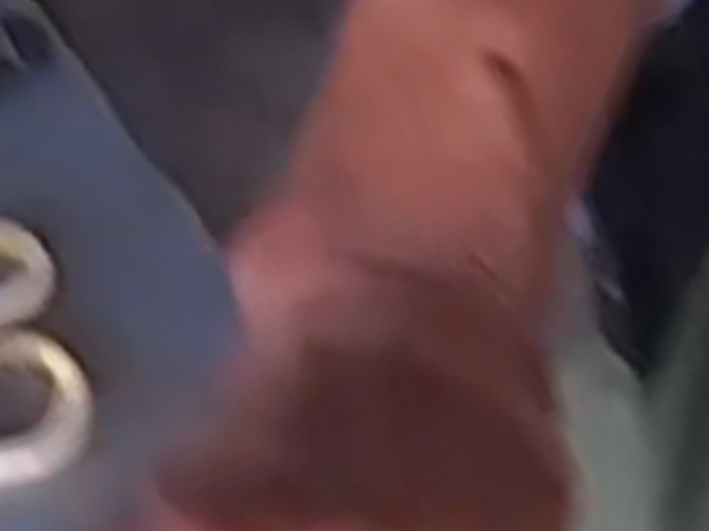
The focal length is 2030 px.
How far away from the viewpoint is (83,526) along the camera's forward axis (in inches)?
21.84

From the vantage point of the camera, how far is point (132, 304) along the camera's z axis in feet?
1.925

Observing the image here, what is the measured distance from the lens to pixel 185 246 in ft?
1.951

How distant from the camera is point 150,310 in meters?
0.585

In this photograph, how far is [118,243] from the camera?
59.8 cm

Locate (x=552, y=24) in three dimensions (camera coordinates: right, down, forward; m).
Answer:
(0.035, -0.042, 0.355)

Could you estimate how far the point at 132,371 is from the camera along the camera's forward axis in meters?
0.575

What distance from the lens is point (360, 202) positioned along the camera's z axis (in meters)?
0.350

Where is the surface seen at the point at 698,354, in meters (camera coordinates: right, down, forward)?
(0.066, 0.017, 0.391)

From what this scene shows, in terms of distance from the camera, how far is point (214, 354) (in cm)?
57.4

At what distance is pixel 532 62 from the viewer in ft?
1.154
